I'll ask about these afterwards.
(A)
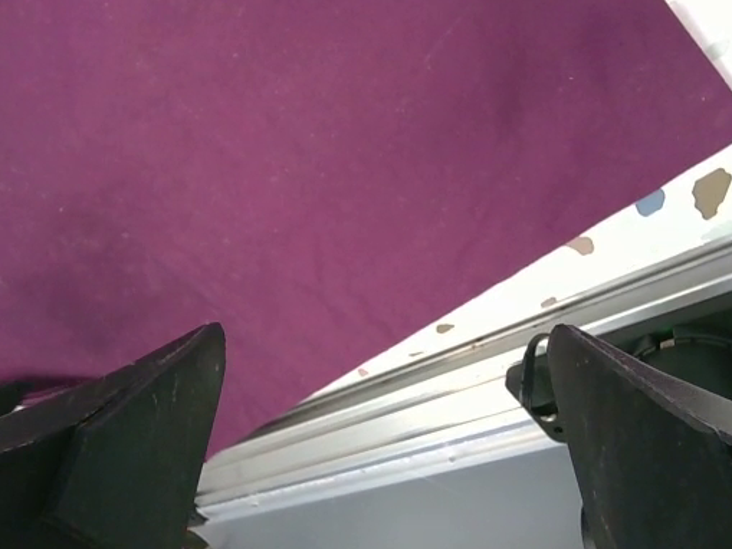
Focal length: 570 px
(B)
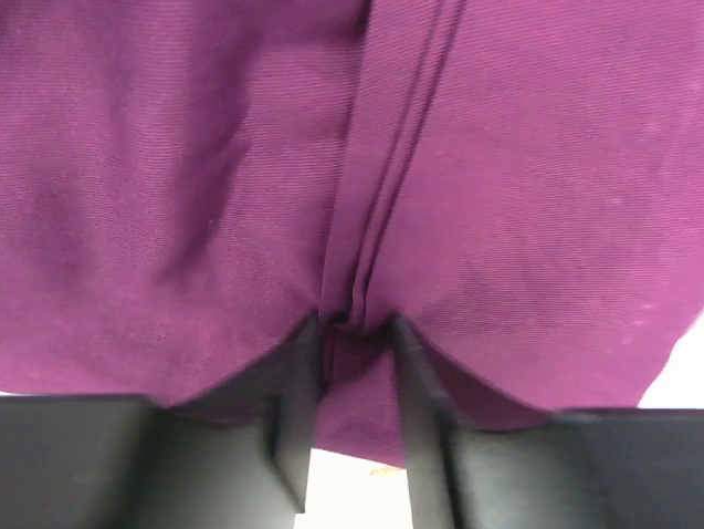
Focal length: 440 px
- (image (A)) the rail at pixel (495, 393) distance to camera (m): 0.372
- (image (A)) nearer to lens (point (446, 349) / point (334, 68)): point (334, 68)
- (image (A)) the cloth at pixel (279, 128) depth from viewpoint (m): 0.292
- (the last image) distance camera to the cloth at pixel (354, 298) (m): 0.133
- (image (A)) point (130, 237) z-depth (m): 0.377
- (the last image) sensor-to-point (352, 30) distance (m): 0.103
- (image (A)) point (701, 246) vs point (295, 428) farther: point (295, 428)
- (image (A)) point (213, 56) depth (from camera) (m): 0.278
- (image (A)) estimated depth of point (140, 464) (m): 0.100
